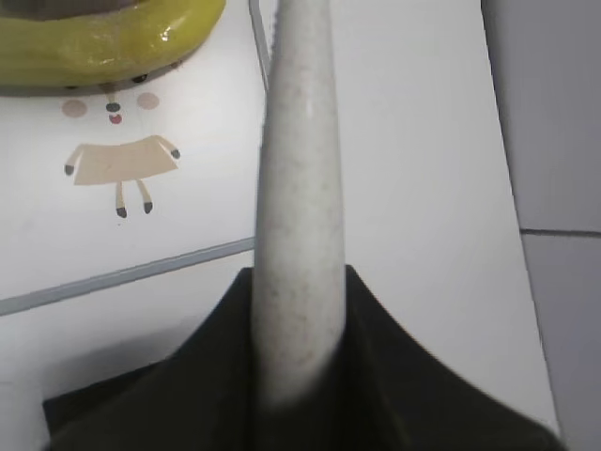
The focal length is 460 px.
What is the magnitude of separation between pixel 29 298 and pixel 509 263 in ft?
1.189

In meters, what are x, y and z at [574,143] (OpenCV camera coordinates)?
(0.216, -0.051, 0.369)

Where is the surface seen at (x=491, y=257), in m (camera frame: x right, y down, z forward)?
(0.162, 0.043, 0.396)

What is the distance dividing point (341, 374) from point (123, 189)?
23.2cm

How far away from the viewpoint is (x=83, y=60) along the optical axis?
0.839ft

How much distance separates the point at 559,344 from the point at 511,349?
0.046m

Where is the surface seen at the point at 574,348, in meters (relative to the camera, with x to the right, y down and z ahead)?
(0.235, 0.121, 0.401)

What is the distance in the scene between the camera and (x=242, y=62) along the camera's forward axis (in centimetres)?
31.6

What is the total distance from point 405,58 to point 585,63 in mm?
133

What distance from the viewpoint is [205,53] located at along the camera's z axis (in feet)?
1.008

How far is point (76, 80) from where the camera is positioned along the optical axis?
0.265 m

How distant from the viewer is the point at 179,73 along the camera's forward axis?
11.84 inches

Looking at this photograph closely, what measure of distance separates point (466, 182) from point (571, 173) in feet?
0.264

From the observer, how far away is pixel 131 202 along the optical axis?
288mm

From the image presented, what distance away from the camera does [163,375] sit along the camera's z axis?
0.071 metres

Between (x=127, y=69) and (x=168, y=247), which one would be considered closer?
(x=127, y=69)

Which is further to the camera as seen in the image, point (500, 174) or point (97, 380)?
point (500, 174)

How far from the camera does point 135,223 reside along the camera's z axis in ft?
0.947

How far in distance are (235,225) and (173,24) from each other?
0.129 m

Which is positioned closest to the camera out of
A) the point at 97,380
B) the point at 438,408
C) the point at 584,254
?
the point at 438,408

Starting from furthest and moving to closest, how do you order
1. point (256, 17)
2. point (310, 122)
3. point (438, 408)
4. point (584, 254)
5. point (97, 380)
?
point (584, 254)
point (256, 17)
point (97, 380)
point (310, 122)
point (438, 408)

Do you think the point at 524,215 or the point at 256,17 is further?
the point at 524,215

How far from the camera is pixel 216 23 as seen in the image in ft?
1.019
